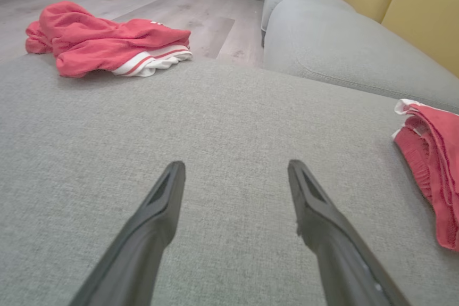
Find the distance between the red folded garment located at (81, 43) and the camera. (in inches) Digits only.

12.1

